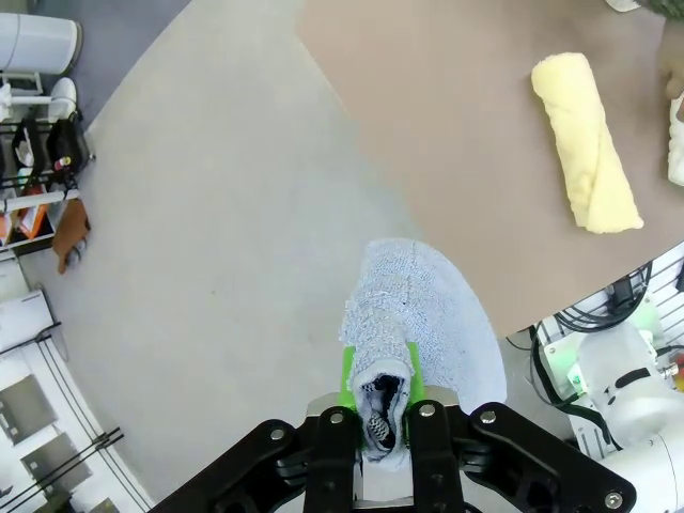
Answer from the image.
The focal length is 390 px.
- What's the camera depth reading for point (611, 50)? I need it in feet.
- 1.2 feet
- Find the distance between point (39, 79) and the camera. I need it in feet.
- 6.7 feet
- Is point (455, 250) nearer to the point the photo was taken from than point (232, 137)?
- yes
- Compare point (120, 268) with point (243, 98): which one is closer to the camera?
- point (243, 98)
